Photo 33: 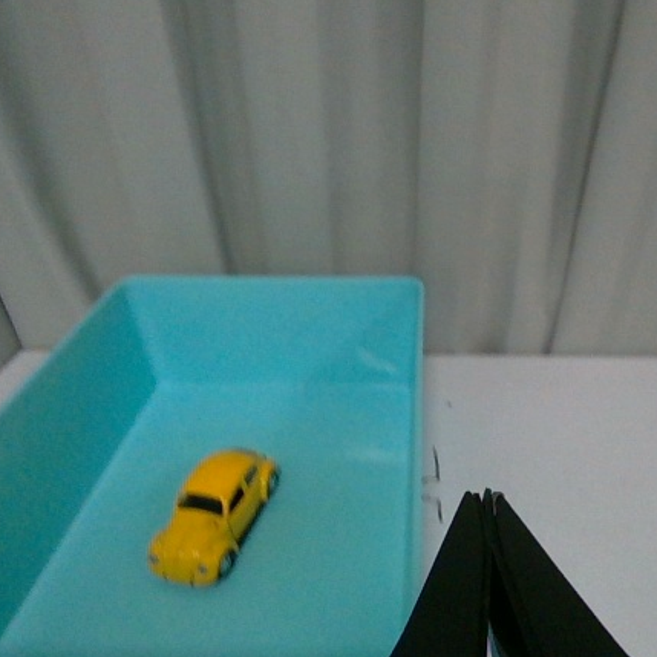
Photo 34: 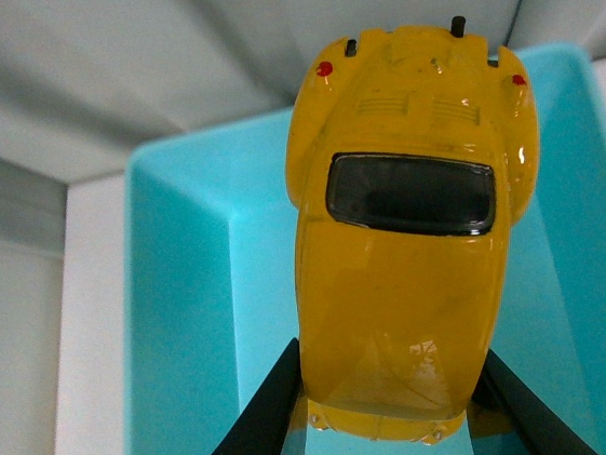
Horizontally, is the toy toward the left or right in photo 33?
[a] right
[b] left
[b] left
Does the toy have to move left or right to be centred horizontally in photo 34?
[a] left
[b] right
[a] left
